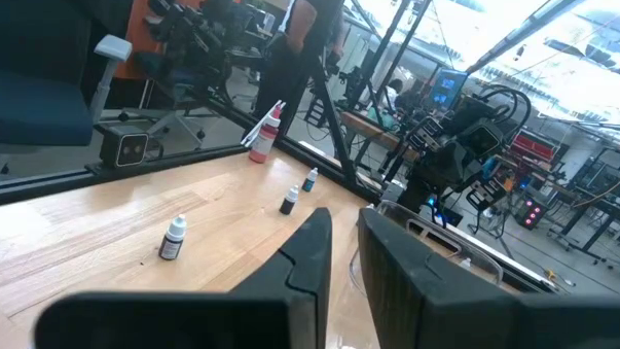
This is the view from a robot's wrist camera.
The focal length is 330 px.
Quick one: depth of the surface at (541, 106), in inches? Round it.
173 in

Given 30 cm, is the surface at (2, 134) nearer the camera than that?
no

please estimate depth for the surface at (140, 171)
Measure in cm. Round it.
46 cm

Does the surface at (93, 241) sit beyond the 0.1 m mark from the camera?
yes

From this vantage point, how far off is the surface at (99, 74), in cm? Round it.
115 cm

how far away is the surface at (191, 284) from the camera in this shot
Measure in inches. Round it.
13 in

